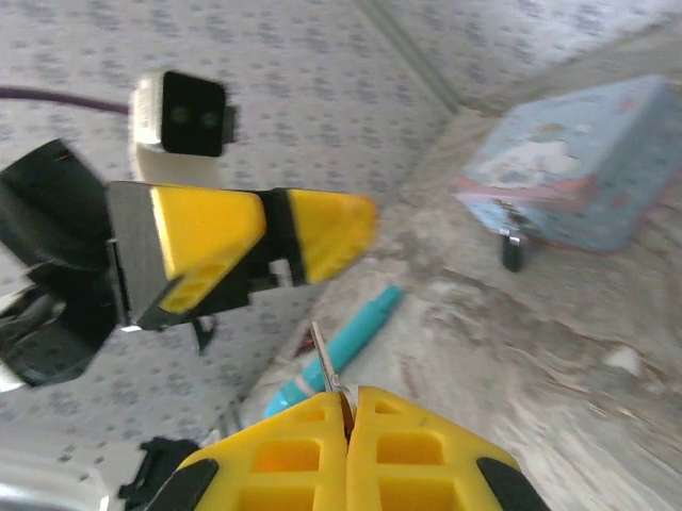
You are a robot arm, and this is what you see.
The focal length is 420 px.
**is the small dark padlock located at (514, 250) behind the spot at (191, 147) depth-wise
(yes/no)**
yes

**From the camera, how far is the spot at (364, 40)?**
0.783 m

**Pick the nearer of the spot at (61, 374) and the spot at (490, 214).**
the spot at (61, 374)

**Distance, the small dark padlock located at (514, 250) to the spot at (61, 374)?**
0.378 m

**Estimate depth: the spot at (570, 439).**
0.274 m

